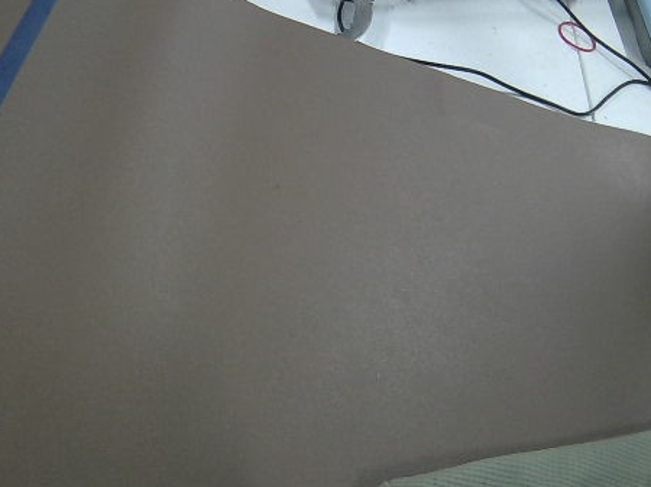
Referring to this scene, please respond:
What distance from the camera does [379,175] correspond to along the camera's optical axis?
31.5 cm

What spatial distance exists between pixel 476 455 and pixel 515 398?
0.034 m

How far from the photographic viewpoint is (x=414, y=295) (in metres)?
0.282

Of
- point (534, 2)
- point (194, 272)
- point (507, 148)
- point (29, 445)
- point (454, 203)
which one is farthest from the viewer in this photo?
point (534, 2)

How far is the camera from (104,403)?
212 millimetres

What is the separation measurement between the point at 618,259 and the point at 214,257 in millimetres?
205

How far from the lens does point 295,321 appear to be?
25.5 centimetres

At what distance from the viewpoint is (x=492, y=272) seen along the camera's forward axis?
306 millimetres

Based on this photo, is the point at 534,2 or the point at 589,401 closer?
the point at 589,401

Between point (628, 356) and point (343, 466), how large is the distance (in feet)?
0.498

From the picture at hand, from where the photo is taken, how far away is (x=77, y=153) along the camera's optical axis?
0.263 m

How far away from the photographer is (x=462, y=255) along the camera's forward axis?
30.5 cm

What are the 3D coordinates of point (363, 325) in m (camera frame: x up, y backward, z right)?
(-0.032, -0.265, 0.015)

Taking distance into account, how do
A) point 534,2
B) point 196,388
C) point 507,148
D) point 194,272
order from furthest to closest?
point 534,2, point 507,148, point 194,272, point 196,388

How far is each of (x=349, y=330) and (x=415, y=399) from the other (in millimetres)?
36

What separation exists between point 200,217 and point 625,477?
196mm

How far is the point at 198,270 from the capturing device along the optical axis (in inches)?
9.95

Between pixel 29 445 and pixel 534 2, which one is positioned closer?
pixel 29 445

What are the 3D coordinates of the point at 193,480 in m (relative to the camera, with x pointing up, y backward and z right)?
(-0.075, -0.209, -0.042)

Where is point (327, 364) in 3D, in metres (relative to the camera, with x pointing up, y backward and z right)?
(-0.045, -0.249, 0.001)

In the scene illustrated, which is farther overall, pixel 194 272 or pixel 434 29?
pixel 434 29

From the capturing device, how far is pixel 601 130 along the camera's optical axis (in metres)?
0.397

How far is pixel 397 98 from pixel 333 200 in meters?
0.085
